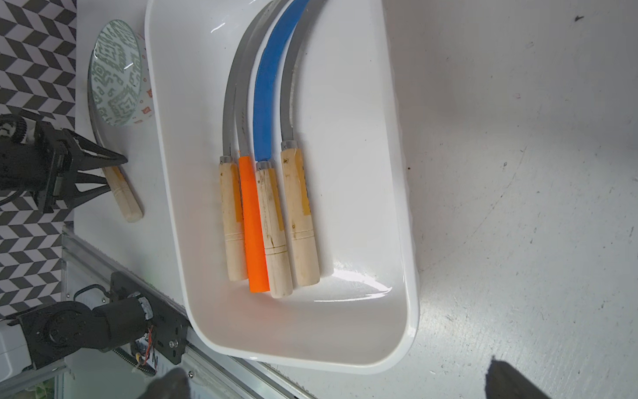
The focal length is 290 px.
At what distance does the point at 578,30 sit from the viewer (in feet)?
0.648

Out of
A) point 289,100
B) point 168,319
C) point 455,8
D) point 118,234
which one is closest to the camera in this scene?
point 455,8

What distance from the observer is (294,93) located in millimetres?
295

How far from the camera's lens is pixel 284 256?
0.296 metres

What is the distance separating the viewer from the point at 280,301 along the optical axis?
30.7 centimetres

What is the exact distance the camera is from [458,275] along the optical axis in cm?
23.6

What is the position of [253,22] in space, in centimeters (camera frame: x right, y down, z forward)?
(-6.8, -17.0, 30.9)

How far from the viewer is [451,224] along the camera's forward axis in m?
0.236

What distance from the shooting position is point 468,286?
0.233 m

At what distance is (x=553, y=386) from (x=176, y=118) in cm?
39.9

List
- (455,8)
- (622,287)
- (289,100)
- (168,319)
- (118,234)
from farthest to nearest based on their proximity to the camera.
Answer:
1. (118,234)
2. (168,319)
3. (289,100)
4. (455,8)
5. (622,287)

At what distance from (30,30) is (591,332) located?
795mm

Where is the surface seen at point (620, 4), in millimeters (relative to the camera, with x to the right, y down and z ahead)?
(182, -110, 188)

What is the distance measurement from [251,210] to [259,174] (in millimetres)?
41

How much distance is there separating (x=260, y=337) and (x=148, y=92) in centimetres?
31.5

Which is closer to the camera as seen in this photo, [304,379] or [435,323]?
[435,323]

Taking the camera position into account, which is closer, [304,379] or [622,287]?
[622,287]

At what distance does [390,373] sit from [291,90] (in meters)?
0.265

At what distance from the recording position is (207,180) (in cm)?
33.4

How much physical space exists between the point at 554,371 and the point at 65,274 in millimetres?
770

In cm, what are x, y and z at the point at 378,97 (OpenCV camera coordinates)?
(5.1, -8.0, 25.6)

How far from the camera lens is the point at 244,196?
12.50 inches

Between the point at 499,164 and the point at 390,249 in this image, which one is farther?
the point at 390,249
